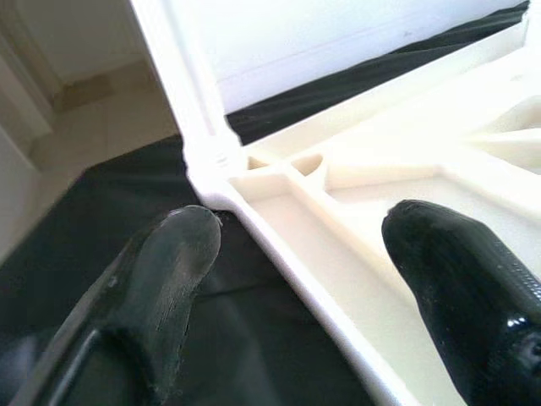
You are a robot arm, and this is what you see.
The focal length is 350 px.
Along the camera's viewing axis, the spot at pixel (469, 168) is 30.4cm out.
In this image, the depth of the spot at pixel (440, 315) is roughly 7.3cm.
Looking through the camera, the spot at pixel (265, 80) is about 48.7cm away.
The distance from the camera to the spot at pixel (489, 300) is 6.1cm.
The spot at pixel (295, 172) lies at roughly 36.0cm from the camera.
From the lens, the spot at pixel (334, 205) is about 31.8cm away.
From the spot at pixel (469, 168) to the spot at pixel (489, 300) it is 28.1cm.
